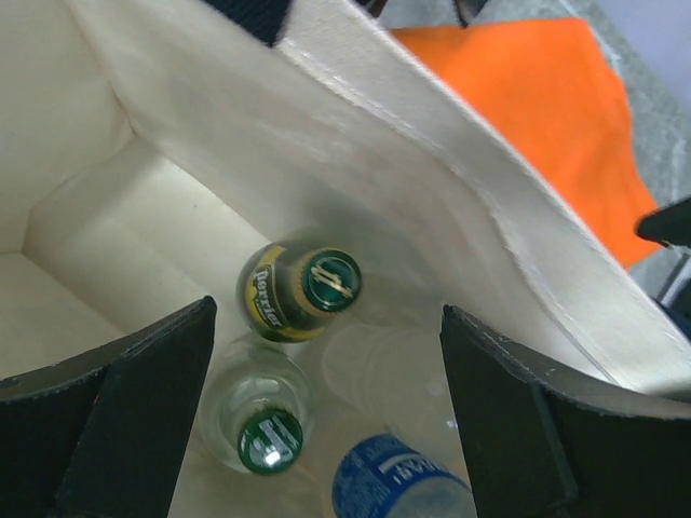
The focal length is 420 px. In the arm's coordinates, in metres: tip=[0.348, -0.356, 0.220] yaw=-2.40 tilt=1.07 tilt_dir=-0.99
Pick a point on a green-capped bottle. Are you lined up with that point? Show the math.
Green-capped bottle: at (296, 285)
Spot straight below the gripper: (315, 314)
Offset right in the picture ≈ -0.007 m
Offset up in the picture ≈ 0.012 m
Picture right, in the arm's axes = (cos(yaw), sin(yaw)) = (cos(-2.40), sin(-2.40)) = (-0.737, -0.675)
Picture up, in the arm's axes = (-sin(yaw), cos(yaw)) = (0.675, -0.737)
Move = offset right × picture right + offset up × picture up = -0.007 × (-0.737, -0.675) + 0.012 × (0.675, -0.737) = (0.013, -0.004) m
Target = tip + move = (0.348, -0.356) + (0.013, -0.004) = (0.361, -0.360) m
Length of the move = √(0.013² + (-0.004)²) = 0.014 m
Lined up (within 0.02 m)? 0.014 < 0.02, so yes
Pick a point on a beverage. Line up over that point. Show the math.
Beverage: at (255, 405)
Spot straight below the gripper: (315, 314)
Offset right in the picture ≈ -0.020 m
Offset up in the picture ≈ -0.039 m
Picture right, in the arm's axes = (cos(yaw), sin(yaw)) = (cos(-2.40), sin(-2.40)) = (-0.737, -0.675)
Picture up, in the arm's axes = (-sin(yaw), cos(yaw)) = (0.675, -0.737)
Move = offset right × picture right + offset up × picture up = -0.020 × (-0.737, -0.675) + (-0.039) × (0.675, -0.737) = (-0.012, 0.042) m
Target = tip + move = (0.348, -0.356) + (-0.012, 0.042) = (0.336, -0.314) m
Length of the move = √((-0.012)² + 0.042²) = 0.044 m
Lined up before moving (within 0.02 m)? 0.044 ≥ 0.02, so no
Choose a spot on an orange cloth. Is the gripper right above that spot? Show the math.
Orange cloth: at (538, 78)
Spot straight below the gripper: (315, 314)
Offset right in the picture ≈ 0.242 m
Offset up in the picture ≈ 0.236 m
Picture right, in the arm's axes = (cos(yaw), sin(yaw)) = (cos(-2.40), sin(-2.40)) = (-0.737, -0.675)
Picture up, in the arm's axes = (-sin(yaw), cos(yaw)) = (0.675, -0.737)
Move = offset right × picture right + offset up × picture up = 0.242 × (-0.737, -0.675) + 0.236 × (0.675, -0.737) = (-0.019, -0.337) m
Target = tip + move = (0.348, -0.356) + (-0.019, -0.337) = (0.329, -0.693) m
Length of the move = √((-0.019)² + (-0.337)²) = 0.338 m
Lined up (within 0.02 m)? 0.338 ≥ 0.02, so no
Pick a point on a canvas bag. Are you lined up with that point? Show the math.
Canvas bag: at (171, 142)
Spot straight below the gripper: (315, 314)
Offset right in the picture ≈ -0.078 m
Offset up in the picture ≈ 0.123 m
Picture right, in the arm's axes = (cos(yaw), sin(yaw)) = (cos(-2.40), sin(-2.40)) = (-0.737, -0.675)
Picture up, in the arm's axes = (-sin(yaw), cos(yaw)) = (0.675, -0.737)
Move = offset right × picture right + offset up × picture up = -0.078 × (-0.737, -0.675) + 0.123 × (0.675, -0.737) = (0.141, -0.038) m
Target = tip + move = (0.348, -0.356) + (0.141, -0.038) = (0.489, -0.394) m
Length of the move = √(0.141² + (-0.038)²) = 0.146 m
Lined up (within 0.02 m)? 0.146 ≥ 0.02, so no
